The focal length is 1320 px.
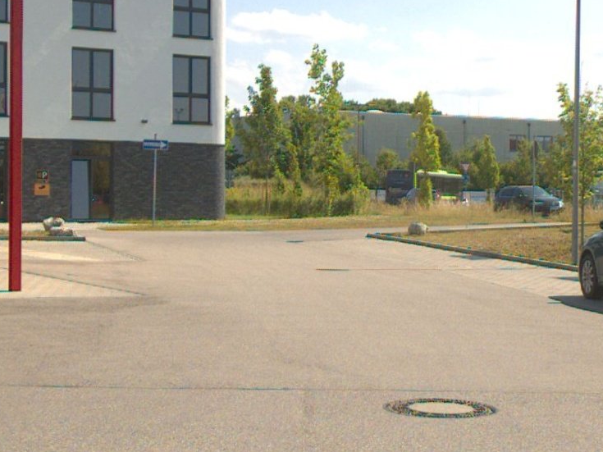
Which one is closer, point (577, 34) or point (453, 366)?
point (453, 366)

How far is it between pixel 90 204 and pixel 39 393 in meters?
40.5

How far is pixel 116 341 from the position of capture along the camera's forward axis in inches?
472

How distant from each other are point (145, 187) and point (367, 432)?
141ft

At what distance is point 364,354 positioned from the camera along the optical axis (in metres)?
11.4

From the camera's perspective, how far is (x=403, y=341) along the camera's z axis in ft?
40.4

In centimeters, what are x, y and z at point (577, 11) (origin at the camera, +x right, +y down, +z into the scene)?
(556, -412, 2642)

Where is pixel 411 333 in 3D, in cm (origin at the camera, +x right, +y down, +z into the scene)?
(108, 100, 1305)

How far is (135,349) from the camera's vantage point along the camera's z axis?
11557mm

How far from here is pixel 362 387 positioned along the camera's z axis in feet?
32.1

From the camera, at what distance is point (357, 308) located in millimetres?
15541

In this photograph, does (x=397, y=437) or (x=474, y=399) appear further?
(x=474, y=399)

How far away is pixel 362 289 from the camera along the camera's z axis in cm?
1854

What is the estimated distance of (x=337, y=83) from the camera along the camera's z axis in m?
55.4

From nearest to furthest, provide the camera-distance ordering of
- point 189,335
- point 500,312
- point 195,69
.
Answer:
point 189,335 < point 500,312 < point 195,69

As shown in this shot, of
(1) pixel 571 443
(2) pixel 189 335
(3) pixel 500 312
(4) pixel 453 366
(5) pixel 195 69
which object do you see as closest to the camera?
(1) pixel 571 443

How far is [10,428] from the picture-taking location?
26.6 feet

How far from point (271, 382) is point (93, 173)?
132 ft

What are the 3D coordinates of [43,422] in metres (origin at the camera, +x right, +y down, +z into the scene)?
(-1.58, 1.15, 8.27)

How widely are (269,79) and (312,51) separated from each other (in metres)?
6.28

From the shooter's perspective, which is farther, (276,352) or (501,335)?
(501,335)

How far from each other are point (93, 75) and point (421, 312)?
35.9m

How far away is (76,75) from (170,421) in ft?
138
